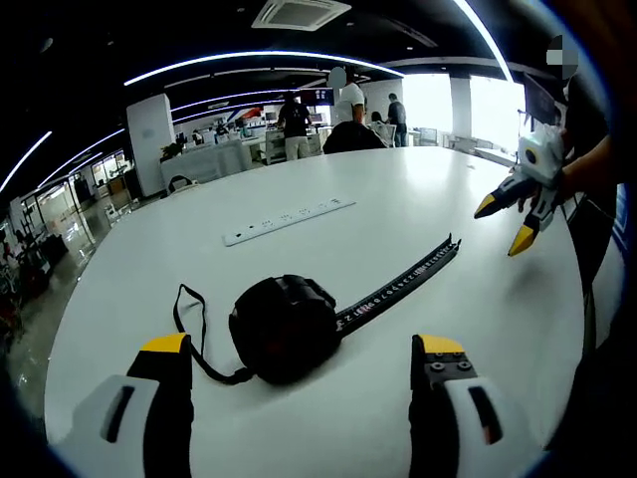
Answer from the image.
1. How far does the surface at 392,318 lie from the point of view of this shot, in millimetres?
201 mm
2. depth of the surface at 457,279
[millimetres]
230 mm
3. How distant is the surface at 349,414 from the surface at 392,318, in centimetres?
11.1 cm
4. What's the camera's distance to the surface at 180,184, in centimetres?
77.1 cm
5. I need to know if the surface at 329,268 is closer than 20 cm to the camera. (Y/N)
N
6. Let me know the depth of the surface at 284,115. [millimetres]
2610 mm
